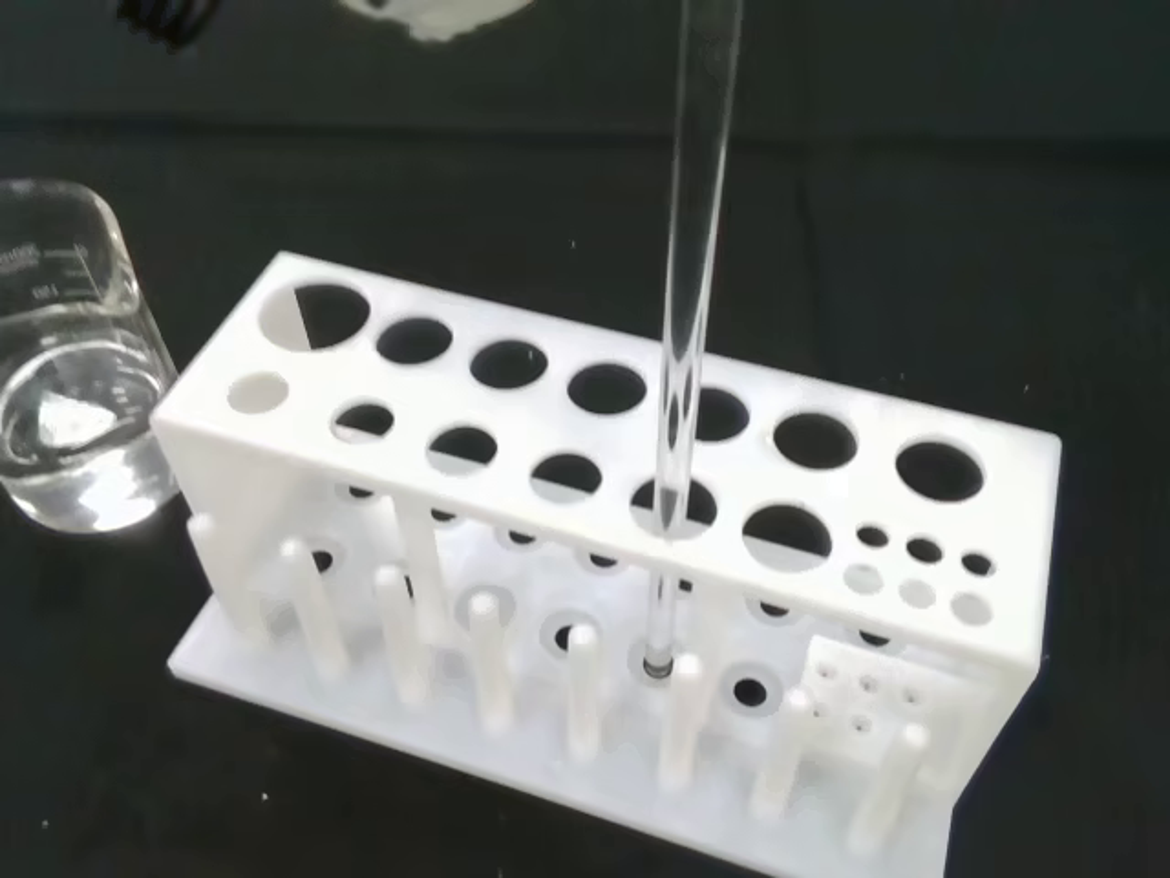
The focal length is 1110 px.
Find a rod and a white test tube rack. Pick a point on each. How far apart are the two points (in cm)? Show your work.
Rod: pixel (708, 35), depth ≈ 15.0 cm
White test tube rack: pixel (408, 465), depth ≈ 28.1 cm
Offset in the image plane ≈ 8.6 cm
Depth offset = 28.1 - 15.0 = 13.1 cm
Distance = √(offset in the image plane² + depth offset²) = √(8.6² + 13.1²) = 15.7 cm
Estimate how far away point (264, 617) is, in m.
0.333
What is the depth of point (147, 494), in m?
0.373
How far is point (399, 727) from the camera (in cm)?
32.5
